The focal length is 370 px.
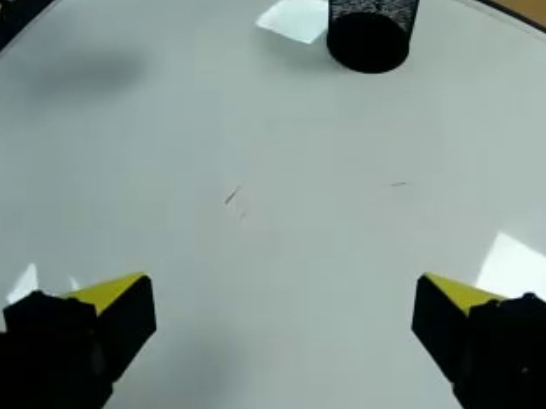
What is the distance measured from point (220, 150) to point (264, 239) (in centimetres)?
8.5

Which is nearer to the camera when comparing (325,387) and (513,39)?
(325,387)

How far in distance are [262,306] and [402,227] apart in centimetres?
11.5

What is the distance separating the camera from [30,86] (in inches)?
14.05

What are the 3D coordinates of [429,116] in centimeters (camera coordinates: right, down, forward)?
(13.4, -7.2, 29.1)

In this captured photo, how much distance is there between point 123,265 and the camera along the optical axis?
10.58 inches

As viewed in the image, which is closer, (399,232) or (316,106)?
(399,232)

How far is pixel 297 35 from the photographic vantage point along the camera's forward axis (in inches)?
13.41

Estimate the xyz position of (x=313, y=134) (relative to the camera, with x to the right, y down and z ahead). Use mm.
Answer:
(33, -57, 296)

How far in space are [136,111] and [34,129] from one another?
127 mm

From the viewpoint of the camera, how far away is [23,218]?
291mm

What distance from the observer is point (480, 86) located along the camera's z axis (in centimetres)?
29.7

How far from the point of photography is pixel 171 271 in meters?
0.27

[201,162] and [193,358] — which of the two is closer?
[193,358]

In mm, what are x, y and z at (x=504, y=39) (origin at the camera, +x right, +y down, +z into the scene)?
(256, -170, 316)

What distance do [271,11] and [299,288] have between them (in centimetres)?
28.6

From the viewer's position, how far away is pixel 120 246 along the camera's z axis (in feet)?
0.90

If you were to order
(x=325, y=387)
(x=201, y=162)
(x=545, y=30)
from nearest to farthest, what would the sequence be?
(x=325, y=387), (x=201, y=162), (x=545, y=30)

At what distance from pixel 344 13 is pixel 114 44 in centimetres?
26.0

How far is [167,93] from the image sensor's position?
0.33 metres

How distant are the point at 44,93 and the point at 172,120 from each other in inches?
7.06

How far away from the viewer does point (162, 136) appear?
0.31 meters

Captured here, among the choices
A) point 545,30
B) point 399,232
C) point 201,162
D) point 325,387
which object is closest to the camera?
point 325,387
